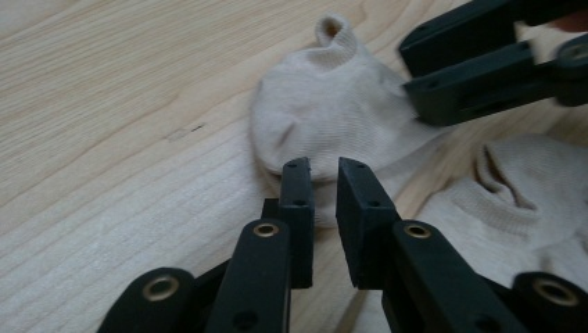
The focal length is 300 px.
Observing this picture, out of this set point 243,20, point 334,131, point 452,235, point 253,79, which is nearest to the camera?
point 334,131

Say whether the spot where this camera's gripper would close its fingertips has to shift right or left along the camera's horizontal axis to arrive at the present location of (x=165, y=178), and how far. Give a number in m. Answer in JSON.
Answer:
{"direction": "left", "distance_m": 0.062}

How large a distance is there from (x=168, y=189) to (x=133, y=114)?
41 mm

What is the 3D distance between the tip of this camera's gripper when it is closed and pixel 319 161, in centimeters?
1.3

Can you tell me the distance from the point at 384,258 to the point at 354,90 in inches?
3.06

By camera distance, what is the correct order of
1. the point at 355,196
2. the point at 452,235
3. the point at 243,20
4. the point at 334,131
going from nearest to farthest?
the point at 355,196 → the point at 334,131 → the point at 452,235 → the point at 243,20

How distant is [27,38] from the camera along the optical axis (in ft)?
0.479

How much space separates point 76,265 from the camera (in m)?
0.102

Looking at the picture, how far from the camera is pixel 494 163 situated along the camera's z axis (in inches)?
5.51

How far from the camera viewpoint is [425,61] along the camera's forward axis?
0.132m

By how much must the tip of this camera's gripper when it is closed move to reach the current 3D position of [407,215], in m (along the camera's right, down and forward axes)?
(0.036, 0.014, 0.011)

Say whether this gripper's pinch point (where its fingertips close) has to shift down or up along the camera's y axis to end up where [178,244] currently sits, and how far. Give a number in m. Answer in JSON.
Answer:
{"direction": "down", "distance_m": 0.022}

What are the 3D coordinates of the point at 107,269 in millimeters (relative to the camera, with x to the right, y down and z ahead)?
(-64, 36, 103)

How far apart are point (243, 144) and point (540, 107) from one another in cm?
16.7

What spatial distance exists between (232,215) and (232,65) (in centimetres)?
8.0

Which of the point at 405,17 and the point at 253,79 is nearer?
the point at 253,79

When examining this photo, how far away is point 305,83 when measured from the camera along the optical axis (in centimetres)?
12.0

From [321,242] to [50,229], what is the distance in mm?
97

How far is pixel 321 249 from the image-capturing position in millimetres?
113

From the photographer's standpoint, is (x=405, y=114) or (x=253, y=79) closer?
(x=405, y=114)

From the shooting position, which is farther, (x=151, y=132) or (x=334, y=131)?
(x=151, y=132)

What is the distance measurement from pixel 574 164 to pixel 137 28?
0.228m

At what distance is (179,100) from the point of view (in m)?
0.140

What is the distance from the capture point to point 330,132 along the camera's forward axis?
102mm

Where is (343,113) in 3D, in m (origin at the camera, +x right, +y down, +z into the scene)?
(0.018, -0.018, 0.105)

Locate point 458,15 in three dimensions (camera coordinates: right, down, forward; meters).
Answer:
(0.068, -0.061, 0.121)

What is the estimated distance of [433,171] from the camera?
13.8cm
